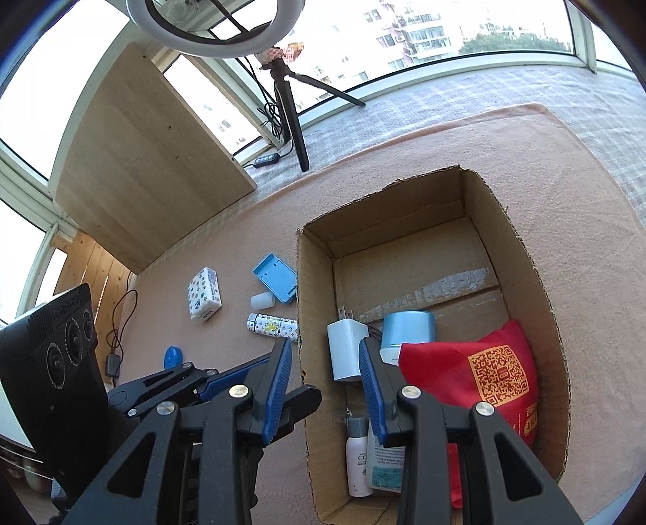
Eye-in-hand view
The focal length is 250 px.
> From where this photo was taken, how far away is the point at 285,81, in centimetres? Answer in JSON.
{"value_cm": 29.3}
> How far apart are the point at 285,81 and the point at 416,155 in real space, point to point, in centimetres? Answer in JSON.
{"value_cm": 23.3}
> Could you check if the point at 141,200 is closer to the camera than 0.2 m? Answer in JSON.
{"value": false}
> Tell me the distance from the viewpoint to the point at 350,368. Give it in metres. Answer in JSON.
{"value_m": 0.176}
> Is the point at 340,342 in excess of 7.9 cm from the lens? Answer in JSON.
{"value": true}
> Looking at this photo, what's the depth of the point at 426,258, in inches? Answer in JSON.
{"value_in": 8.6}
